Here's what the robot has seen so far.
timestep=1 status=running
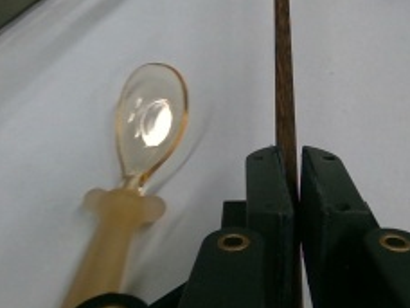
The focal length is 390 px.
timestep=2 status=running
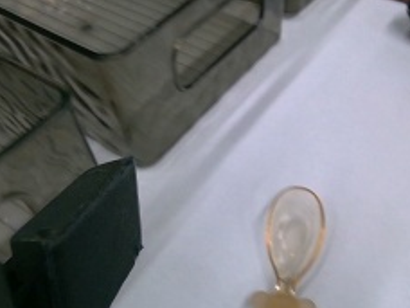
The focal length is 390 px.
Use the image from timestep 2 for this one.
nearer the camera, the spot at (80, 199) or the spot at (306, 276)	the spot at (80, 199)
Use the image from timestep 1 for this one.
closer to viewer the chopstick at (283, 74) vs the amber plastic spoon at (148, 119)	the chopstick
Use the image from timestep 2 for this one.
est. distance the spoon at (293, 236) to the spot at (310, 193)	0.027 m
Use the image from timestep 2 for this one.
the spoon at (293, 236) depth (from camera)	0.190 m
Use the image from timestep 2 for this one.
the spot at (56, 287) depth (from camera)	0.069 m
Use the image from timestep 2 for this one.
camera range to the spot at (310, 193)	0.204 m
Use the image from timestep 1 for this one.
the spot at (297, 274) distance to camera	0.083 m
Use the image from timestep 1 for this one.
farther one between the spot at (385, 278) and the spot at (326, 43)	the spot at (326, 43)
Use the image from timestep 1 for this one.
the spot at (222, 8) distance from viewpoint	0.197 m
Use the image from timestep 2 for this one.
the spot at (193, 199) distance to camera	0.208 m
